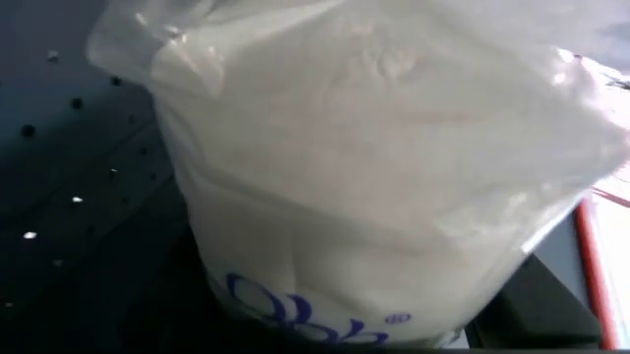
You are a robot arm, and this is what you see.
Q: How far does the point at column 60, row 100 lie from the point of view of this shot in mm? Roughly is fine.
A: 160 mm
Q: Depth to the point at column 59, row 211, please. Give it in mm. Roughly is fine.
A: 177 mm
Q: Give the depth of the point at column 31, row 72 relative to the camera. Give it in mm. Roughly is fine.
A: 145 mm
Q: How far off is the point at column 149, row 226 from whoever took this picture in mm? Roughly is fine.
A: 220 mm
Q: Can you tell how far the point at column 52, row 83 is from the camera in mm? Roughly is fine.
A: 154 mm
Q: How much is the distance from the point at column 149, row 226 to the point at column 59, row 211 in mm? Roughly is fine.
A: 53 mm
Q: how about the point at column 146, row 238, is it farther than 95 mm from the camera
A: yes
Q: Where along the depth axis is the point at column 590, row 216, counting from the camera in mm? Roughly is fine.
A: 244 mm
